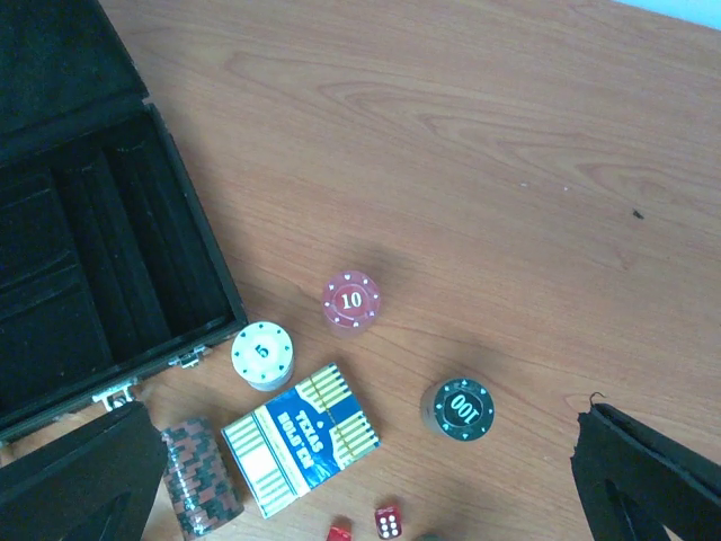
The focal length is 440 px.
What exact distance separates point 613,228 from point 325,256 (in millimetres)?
243

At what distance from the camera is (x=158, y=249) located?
0.34m

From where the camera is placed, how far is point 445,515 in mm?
308

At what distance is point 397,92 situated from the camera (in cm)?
40.2

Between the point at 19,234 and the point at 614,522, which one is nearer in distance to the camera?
the point at 614,522

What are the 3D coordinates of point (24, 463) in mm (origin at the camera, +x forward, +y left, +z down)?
(64, 49, 28)

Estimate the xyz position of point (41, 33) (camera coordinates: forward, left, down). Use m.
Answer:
(0.312, 0.228, -0.169)

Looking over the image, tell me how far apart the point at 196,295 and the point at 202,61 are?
0.23 meters

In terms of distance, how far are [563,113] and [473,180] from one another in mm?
112

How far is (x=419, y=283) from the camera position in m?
0.35

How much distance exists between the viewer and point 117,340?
0.32m

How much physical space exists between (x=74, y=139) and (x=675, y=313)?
1.643ft

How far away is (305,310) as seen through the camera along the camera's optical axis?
346mm

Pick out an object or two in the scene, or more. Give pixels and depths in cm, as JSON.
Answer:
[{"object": "blue card deck", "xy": [301, 437], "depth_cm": 30.1}, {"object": "patterned chip roll", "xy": [204, 473], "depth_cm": 28.0}]

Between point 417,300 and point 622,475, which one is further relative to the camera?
point 417,300

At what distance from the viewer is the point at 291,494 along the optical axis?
292 mm

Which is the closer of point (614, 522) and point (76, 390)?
point (614, 522)

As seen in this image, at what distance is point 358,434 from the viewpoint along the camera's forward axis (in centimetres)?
30.3
